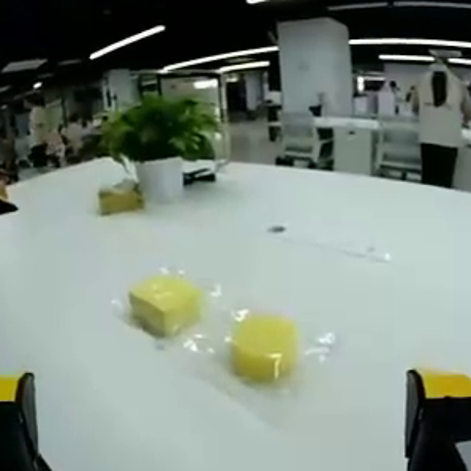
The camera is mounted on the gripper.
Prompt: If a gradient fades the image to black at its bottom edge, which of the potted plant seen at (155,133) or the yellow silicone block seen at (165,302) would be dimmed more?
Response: the yellow silicone block

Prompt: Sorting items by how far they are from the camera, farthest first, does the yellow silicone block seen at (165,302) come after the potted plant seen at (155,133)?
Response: yes

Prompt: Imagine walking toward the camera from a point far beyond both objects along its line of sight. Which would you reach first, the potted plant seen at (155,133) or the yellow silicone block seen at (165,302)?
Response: the potted plant

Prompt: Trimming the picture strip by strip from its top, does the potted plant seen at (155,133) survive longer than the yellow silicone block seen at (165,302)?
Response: no

